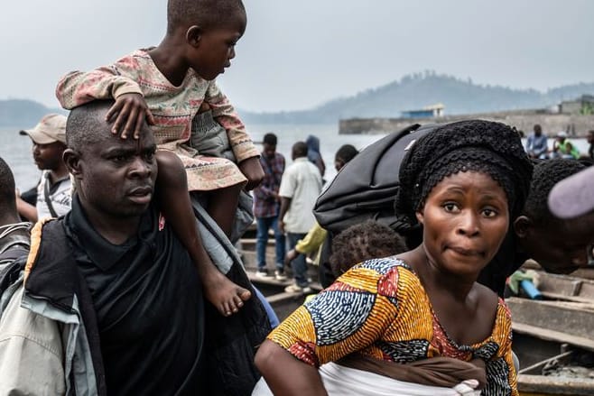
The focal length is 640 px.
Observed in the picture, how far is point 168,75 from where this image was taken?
2.13 metres

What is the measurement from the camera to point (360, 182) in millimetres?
2318

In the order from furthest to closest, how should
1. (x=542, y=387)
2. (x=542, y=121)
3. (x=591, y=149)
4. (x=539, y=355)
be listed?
(x=542, y=121) → (x=591, y=149) → (x=539, y=355) → (x=542, y=387)

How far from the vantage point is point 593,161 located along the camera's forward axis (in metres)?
2.46

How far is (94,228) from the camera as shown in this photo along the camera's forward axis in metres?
1.85

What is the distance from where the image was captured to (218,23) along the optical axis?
6.82 ft

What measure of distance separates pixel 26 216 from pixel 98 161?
11.1 feet

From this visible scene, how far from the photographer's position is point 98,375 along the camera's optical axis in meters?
1.68

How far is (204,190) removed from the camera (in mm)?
2154

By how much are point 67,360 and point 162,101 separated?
0.89 metres

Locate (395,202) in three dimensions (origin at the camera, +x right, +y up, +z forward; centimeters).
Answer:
(28, -1, 180)

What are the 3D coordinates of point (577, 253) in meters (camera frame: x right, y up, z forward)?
(1.00, -0.20, 2.30)

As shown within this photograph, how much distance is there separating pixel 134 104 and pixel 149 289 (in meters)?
0.52

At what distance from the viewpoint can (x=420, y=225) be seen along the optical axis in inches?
84.4

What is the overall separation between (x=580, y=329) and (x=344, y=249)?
4560 millimetres

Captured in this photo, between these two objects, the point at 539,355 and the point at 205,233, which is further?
the point at 539,355

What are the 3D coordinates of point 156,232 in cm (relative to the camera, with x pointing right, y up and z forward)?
(-43, -10, 195)

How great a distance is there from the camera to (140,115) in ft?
5.89

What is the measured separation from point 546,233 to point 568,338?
12.5 ft

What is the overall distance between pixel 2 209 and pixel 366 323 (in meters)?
1.88

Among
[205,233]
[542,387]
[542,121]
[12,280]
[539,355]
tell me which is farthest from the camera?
[542,121]

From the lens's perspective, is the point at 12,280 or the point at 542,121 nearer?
the point at 12,280

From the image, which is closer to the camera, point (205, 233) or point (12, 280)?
point (12, 280)
